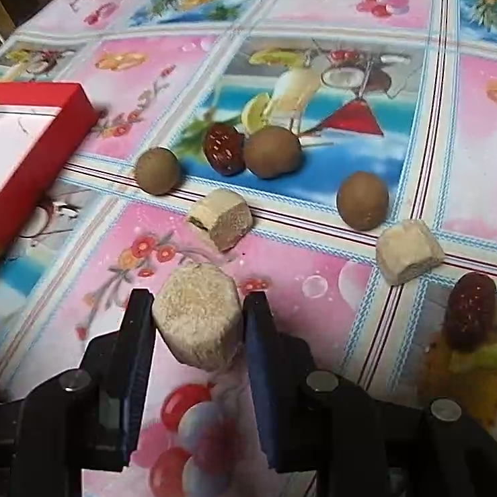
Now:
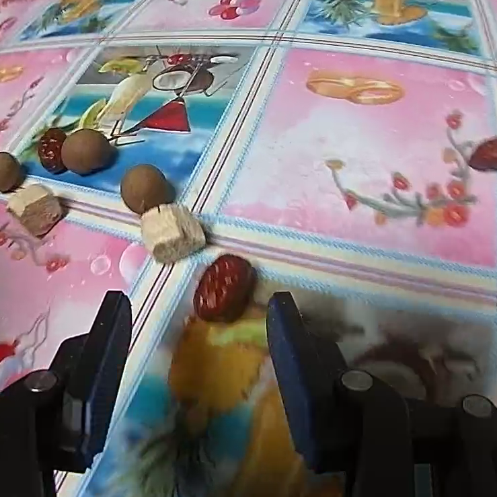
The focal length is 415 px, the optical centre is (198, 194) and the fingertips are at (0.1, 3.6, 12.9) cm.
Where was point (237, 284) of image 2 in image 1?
[486, 306]
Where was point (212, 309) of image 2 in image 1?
[462, 334]
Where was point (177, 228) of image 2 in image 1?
[428, 247]
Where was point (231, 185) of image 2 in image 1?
[444, 198]
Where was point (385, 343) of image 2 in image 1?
out of view
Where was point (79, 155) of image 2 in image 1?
[268, 155]
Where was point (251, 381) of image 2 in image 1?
[496, 407]
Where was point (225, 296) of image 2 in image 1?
[476, 319]
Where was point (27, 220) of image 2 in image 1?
[218, 232]
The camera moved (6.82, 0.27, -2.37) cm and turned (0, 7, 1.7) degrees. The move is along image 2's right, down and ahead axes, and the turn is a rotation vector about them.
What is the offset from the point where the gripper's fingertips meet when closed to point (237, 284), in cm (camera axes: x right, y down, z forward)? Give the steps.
Same point in image 1: (486, 306)
Lens distortion: too large to triangulate
Depth by eye ≈ 14.0 cm
Right of the camera = (x − centre x) × depth / focal length = (237 − 198) × 14.0 / 415 = 1.3 cm
Down from the camera = (y − centre y) × depth / focal length = (284 − 194) × 14.0 / 415 = 3.0 cm
Offset = (right, down, depth) − fingertips = (1.3, 3.0, 14.0) − (0.1, 3.6, 12.9) = (1.2, -0.6, 1.1) cm
Would closing now pinch that exact spot? maybe
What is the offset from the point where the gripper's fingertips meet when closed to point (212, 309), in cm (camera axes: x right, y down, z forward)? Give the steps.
Same point in image 1: (462, 334)
Lens distortion: too large to triangulate
Depth by eye ≈ 13.9 cm
Right of the camera ≈ 0.5 cm
Down from the camera ≈ 4.0 cm
Offset = (right, down, depth) − fingertips = (0.5, 4.0, 13.9) − (0.1, 3.6, 12.9) = (0.4, 0.4, 1.0) cm
Would closing now pinch that exact spot? maybe
